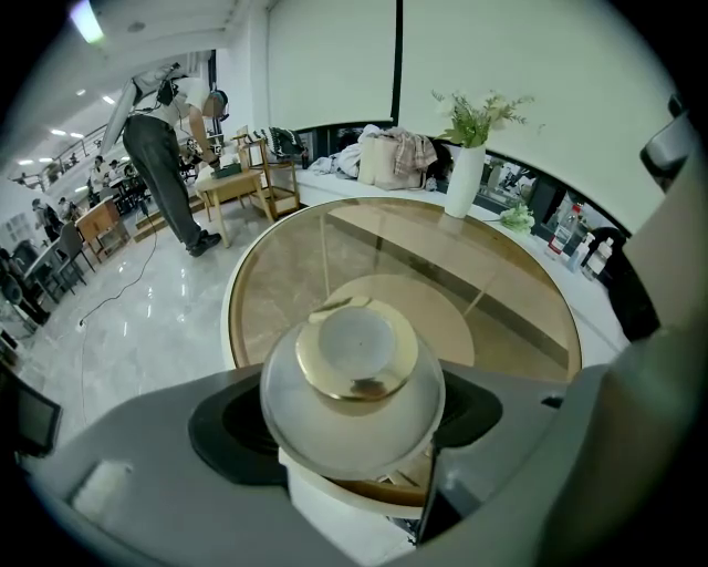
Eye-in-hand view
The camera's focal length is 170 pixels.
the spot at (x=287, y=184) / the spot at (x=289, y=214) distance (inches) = 13.2
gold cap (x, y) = (x=354, y=352)
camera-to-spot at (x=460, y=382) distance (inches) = 2.9
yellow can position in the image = No yellow can in this image
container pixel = (x=351, y=409)
